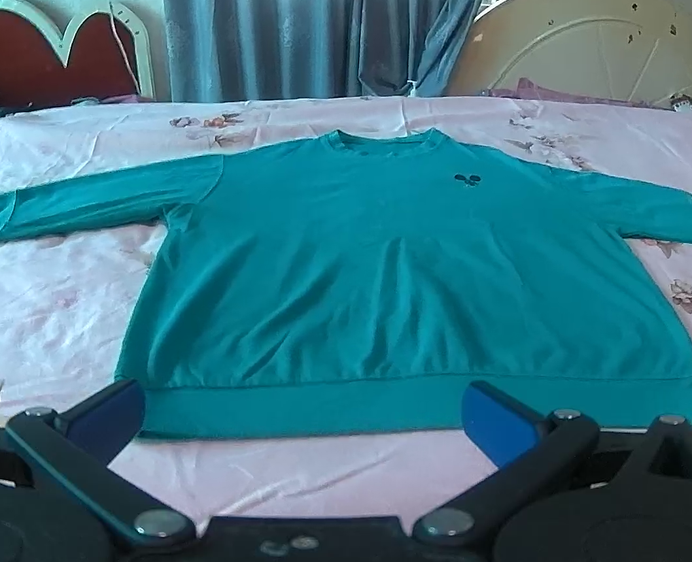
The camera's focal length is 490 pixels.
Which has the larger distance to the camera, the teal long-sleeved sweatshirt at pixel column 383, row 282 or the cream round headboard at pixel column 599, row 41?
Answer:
The cream round headboard
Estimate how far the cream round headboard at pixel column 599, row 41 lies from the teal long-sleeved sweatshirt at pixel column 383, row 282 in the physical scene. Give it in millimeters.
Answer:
2056 mm
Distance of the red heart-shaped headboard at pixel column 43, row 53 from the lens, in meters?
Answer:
1.603 m
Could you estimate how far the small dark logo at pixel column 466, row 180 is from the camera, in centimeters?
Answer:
61.8 cm
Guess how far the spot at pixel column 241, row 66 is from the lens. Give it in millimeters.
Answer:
1770 mm
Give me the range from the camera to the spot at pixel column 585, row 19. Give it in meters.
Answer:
1.727 m
